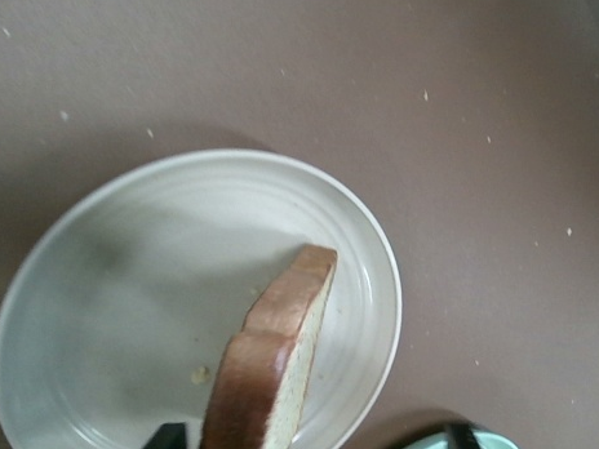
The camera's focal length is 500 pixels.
Q: Identify the one closer to the camera: the beige plate at x=127, y=323 or the bread slice at x=257, y=410.
A: the bread slice
Q: which one closer to camera, the point at x=506, y=421 or the point at x=251, y=114?
A: the point at x=251, y=114
Q: Of the two, the point at x=13, y=71 and the point at x=426, y=329, which is closest to the camera?
A: the point at x=13, y=71
Q: Need the farther of the point at x=597, y=203 and the point at x=378, y=354 from the camera.
A: the point at x=597, y=203
Q: At what distance from the camera does the point at x=546, y=303 appear? Report lengths in cm.
A: 38.6 centimeters
Q: Work out how far the bread slice at x=257, y=410 is from the beige plate at x=127, y=323. Report lengths in cm.
A: 14.1 centimeters
